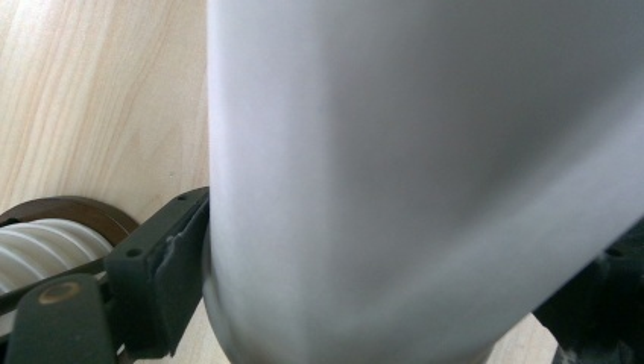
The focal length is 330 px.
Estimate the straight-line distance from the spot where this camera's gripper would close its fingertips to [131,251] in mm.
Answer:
69

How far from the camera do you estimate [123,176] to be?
186 millimetres

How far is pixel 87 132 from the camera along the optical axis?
0.607 ft

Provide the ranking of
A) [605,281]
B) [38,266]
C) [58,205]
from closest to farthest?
[605,281]
[38,266]
[58,205]

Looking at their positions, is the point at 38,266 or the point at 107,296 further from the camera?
the point at 38,266

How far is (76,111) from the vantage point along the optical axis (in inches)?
7.27

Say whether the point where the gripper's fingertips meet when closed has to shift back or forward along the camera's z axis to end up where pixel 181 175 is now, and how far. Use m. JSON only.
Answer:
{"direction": "forward", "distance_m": 0.071}

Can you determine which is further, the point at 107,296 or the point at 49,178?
the point at 49,178

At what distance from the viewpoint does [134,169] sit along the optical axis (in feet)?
0.608

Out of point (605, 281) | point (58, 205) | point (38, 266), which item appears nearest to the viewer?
point (605, 281)

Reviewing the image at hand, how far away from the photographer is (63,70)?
0.184 metres

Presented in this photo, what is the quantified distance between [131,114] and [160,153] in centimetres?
2.7

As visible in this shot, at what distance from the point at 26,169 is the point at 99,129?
4.8 centimetres

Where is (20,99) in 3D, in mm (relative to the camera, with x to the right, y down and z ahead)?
(-171, -47, 185)

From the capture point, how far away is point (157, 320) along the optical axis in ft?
0.214

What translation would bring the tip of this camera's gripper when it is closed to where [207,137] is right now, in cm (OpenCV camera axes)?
(-7.4, -3.3, 7.0)

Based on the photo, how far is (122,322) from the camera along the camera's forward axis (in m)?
0.064

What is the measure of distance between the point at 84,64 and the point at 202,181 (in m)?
0.093

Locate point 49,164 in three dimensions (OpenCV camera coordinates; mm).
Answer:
(-155, -10, 186)

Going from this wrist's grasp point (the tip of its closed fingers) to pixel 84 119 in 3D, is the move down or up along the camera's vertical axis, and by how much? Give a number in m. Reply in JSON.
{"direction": "up", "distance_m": 0.043}

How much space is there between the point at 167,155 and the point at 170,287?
0.135 metres

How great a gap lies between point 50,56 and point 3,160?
0.213 ft

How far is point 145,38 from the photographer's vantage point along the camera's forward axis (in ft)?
0.599

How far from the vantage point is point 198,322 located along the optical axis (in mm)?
189

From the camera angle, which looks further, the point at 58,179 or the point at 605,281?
the point at 58,179

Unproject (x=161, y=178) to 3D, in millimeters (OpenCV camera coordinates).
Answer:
(-90, -2, 185)

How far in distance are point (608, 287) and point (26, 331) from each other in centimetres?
9.7
